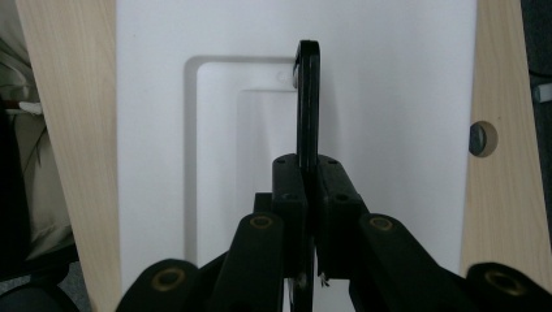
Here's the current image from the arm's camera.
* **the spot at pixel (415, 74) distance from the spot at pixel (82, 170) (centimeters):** 33.3
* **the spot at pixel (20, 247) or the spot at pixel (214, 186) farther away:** spot at pixel (20, 247)
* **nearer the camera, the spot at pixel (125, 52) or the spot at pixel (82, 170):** spot at pixel (125, 52)
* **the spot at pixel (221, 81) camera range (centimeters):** 16.2
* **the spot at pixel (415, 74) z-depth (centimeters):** 16.0
